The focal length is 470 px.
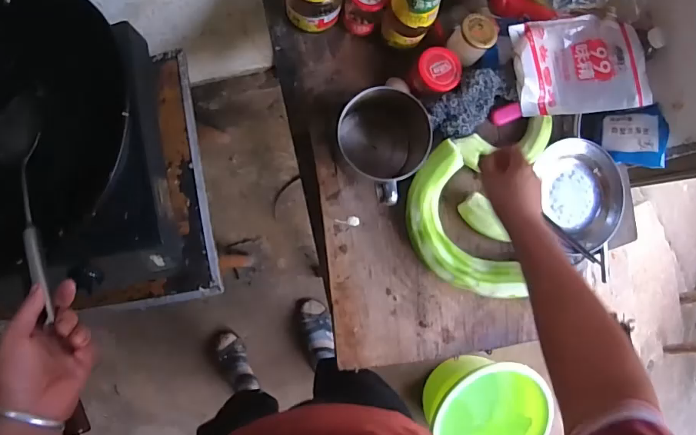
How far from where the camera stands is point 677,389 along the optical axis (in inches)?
56.64

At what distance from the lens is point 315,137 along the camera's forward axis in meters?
0.709

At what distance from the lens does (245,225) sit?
4.176ft

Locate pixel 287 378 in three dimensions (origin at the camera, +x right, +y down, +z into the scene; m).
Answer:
(-0.168, 0.458, 1.282)

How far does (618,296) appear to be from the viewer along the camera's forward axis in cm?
141.7

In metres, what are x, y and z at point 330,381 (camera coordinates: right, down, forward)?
(-0.034, 0.347, 0.953)

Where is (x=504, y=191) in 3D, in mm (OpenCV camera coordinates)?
(181, -30, 526)

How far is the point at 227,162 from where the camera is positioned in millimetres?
1262

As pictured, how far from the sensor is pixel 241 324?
1.269 meters

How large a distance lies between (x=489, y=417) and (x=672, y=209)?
3.710ft

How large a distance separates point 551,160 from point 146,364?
115.1 cm

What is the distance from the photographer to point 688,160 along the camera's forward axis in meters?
0.906

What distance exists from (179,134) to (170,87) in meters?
0.079

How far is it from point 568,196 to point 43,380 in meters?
0.768

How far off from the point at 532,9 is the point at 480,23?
146mm

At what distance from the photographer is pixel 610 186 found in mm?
728

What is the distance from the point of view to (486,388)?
113.6 cm
